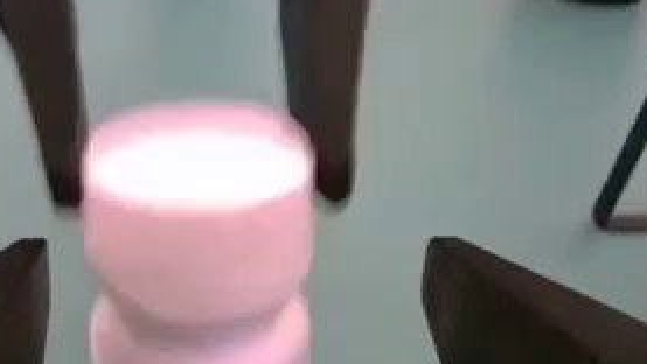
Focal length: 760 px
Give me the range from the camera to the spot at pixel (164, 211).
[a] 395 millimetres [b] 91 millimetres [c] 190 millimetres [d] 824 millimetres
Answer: [b]
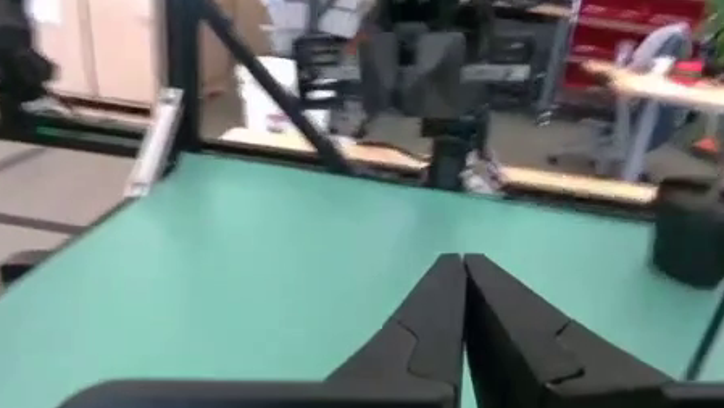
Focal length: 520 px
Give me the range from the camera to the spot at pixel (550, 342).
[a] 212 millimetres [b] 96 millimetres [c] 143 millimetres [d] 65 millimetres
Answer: [d]
